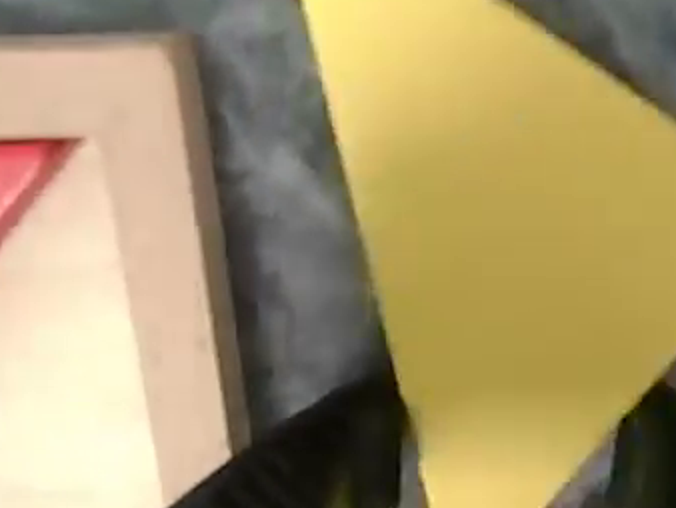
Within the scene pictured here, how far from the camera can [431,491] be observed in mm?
111

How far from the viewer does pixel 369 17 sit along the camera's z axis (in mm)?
93

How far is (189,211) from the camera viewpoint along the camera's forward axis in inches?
4.02

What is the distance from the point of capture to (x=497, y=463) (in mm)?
108

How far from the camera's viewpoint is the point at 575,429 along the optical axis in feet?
0.343

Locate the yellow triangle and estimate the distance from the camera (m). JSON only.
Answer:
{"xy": [513, 217], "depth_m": 0.097}

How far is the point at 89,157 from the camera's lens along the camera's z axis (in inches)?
4.31

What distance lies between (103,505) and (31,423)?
1.5cm

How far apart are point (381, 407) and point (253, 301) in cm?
2.1

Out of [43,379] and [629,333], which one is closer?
[629,333]

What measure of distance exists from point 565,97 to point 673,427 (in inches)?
1.64

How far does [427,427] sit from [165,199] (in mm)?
40

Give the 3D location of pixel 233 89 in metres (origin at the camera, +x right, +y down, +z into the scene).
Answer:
(-0.012, -0.019, 0.106)

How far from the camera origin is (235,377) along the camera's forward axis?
0.371 ft

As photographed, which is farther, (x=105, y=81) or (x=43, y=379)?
(x=43, y=379)

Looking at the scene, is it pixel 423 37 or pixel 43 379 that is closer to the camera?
pixel 423 37

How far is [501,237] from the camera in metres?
0.098

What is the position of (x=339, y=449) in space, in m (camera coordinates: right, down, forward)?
(0.000, 0.023, 0.106)
